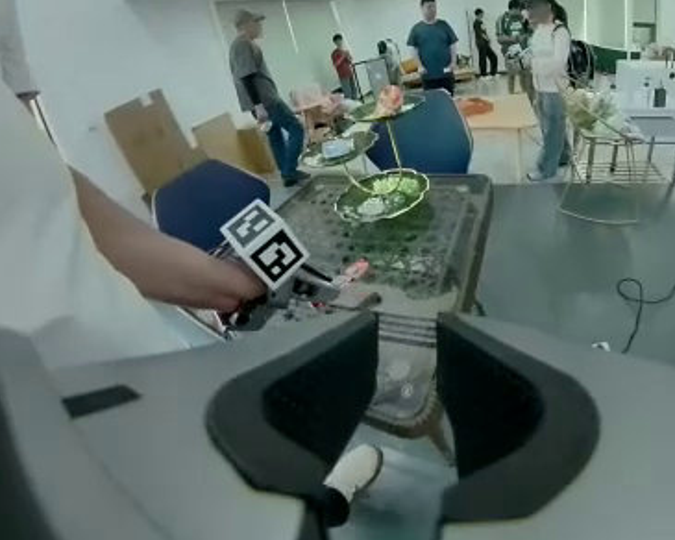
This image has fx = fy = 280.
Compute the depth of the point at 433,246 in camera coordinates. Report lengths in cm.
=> 55.9 cm
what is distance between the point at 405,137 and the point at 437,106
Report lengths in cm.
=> 17.6 cm
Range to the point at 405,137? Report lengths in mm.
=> 968 mm
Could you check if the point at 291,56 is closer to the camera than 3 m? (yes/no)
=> No
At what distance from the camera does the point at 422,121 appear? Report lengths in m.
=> 0.907 m
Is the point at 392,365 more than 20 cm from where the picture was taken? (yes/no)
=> Yes
